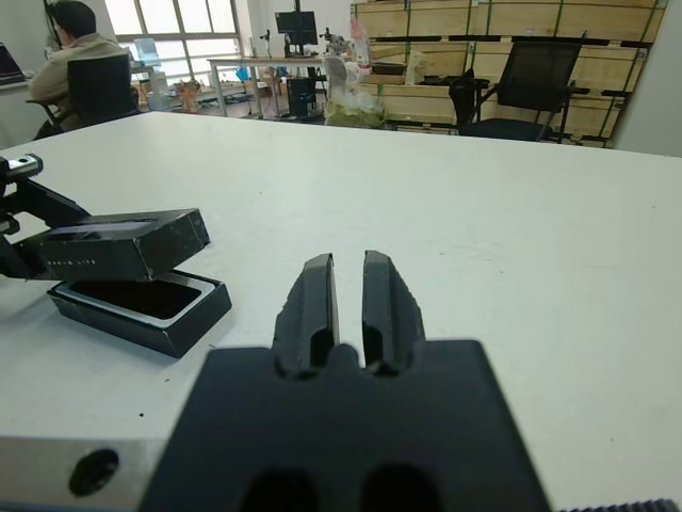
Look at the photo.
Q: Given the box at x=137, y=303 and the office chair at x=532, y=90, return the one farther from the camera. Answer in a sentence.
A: I'd go with the office chair.
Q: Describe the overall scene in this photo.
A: A dark two-finger gripper points out over a large white table, and on the left another dark gripper is at the lid of a small black box. Behind the table are a person at a desk, black chairs, windows and stacked wooden crates.
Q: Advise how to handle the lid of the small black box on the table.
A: Grip its sides gently and lift straight up.
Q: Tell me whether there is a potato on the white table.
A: No, there is no potato on the table.
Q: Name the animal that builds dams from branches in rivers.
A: The beaver.
